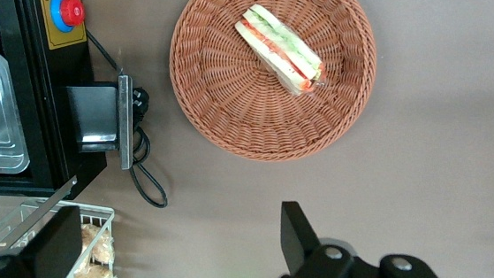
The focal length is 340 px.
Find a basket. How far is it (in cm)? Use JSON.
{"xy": [209, 96], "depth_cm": 55.7}
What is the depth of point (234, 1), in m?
0.511
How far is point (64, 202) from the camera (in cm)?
63.7
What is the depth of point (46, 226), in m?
0.122
